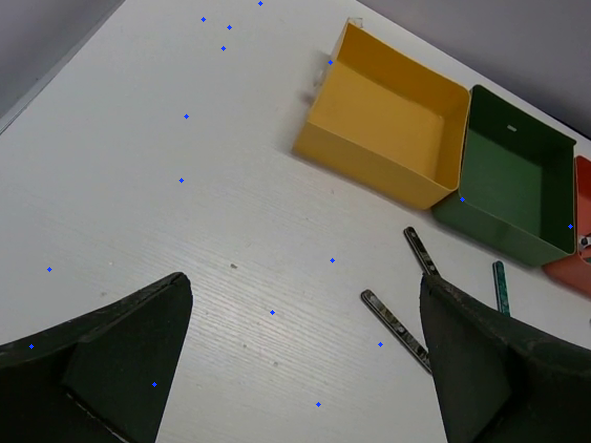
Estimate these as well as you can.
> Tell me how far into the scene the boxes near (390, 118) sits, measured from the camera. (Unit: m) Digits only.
0.577
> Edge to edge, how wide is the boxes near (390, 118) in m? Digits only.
0.206
